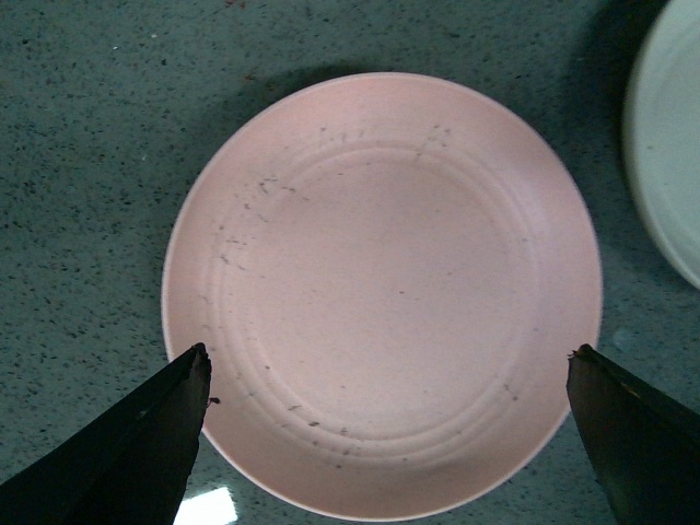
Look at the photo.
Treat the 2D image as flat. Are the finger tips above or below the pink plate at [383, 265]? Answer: below
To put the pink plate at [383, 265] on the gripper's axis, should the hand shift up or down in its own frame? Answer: down
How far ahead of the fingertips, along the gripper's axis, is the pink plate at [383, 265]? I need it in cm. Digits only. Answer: 13.1
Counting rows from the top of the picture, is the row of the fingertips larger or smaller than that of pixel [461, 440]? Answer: smaller
